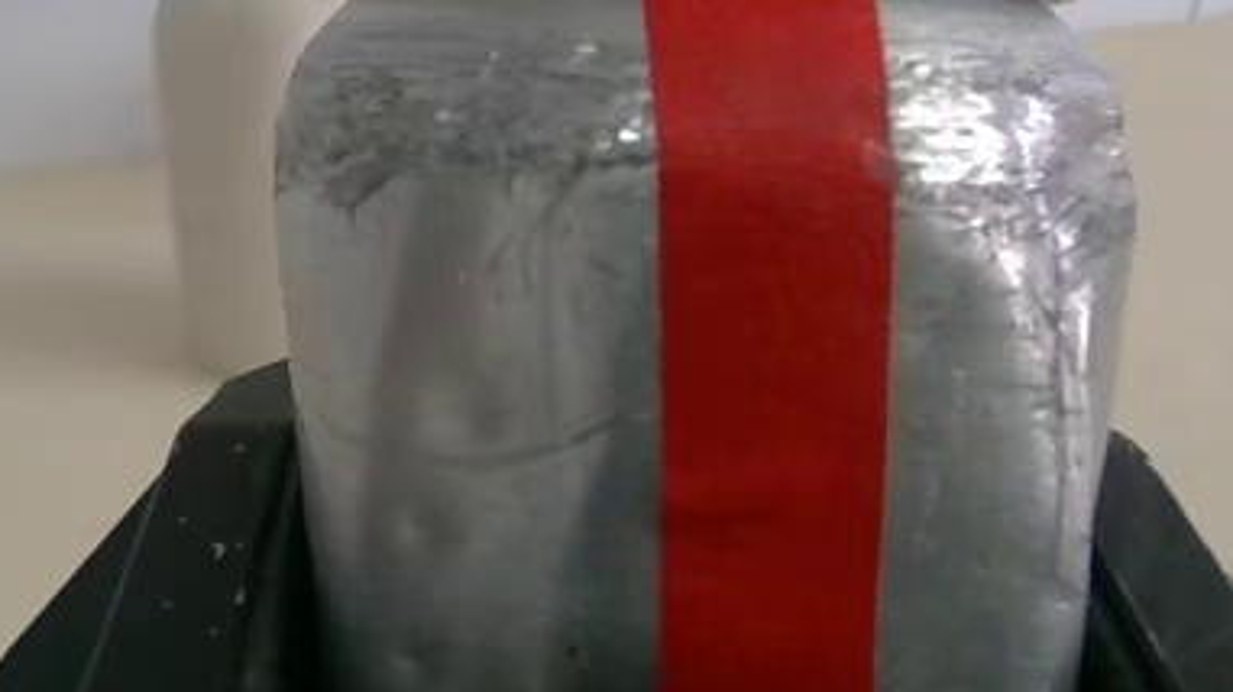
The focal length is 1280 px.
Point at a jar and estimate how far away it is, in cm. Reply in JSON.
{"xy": [707, 195], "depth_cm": 5.6}
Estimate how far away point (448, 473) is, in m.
0.061
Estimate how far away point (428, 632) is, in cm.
6.3
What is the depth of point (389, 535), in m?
0.063
